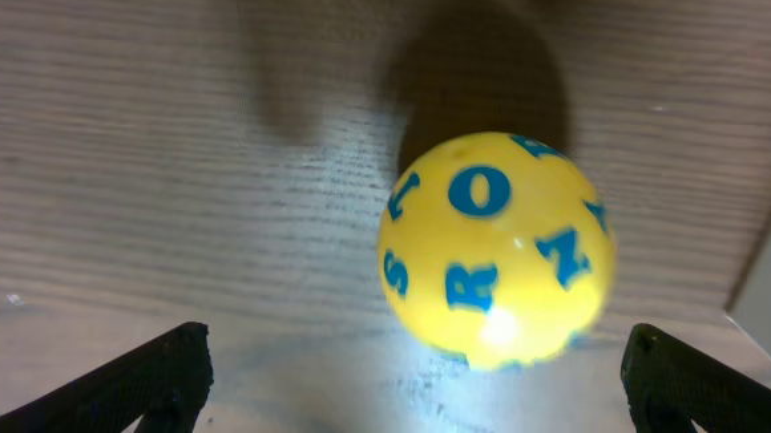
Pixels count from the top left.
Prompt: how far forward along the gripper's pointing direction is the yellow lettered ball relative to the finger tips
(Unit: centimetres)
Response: 0.8 cm

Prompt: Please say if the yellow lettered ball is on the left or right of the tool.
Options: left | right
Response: right

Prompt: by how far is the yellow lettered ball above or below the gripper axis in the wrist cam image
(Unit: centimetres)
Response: 2.0 cm up

